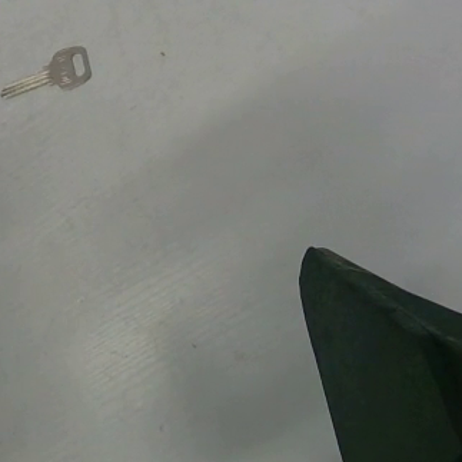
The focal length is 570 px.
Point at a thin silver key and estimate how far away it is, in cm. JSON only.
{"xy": [62, 73], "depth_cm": 31.0}
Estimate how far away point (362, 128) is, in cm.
26.4
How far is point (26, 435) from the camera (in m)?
0.260
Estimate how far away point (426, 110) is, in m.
0.259
